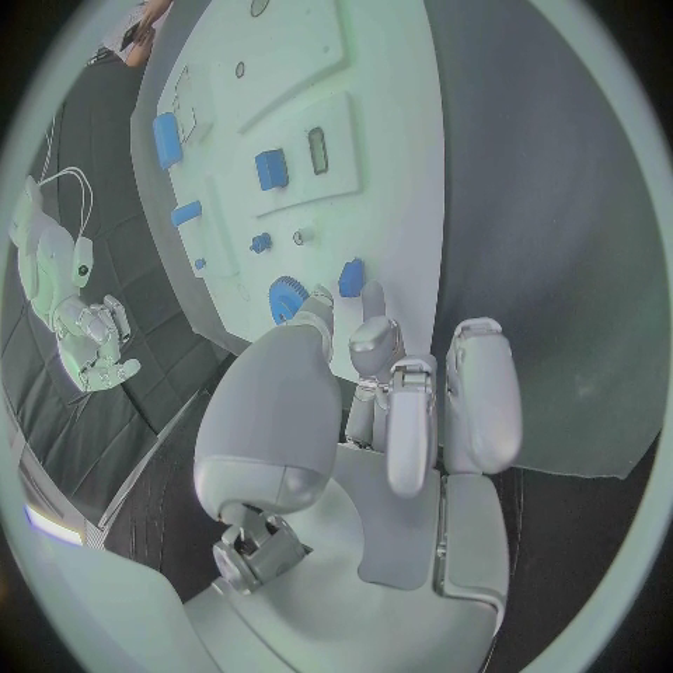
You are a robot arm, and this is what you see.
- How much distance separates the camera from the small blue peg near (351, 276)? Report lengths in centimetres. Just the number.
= 12.9
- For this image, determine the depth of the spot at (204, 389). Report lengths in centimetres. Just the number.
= 123.6
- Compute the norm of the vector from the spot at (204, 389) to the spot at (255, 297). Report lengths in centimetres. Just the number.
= 140.3
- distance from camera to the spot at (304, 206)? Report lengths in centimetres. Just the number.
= 13.7
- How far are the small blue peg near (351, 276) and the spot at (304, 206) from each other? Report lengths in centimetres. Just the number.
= 6.2
